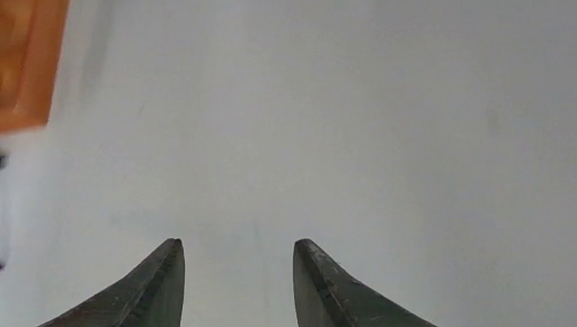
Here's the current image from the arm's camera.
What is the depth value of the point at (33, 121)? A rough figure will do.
53 centimetres
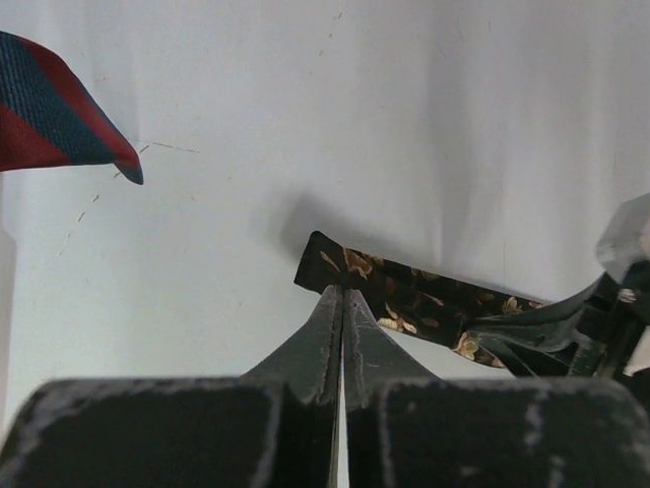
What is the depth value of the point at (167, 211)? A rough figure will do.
24 centimetres
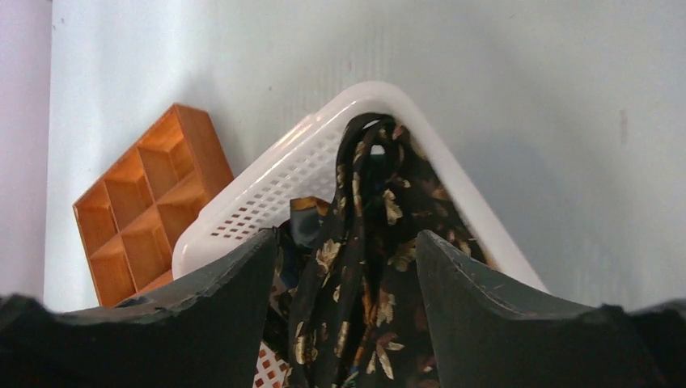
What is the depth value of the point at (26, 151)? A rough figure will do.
66 centimetres
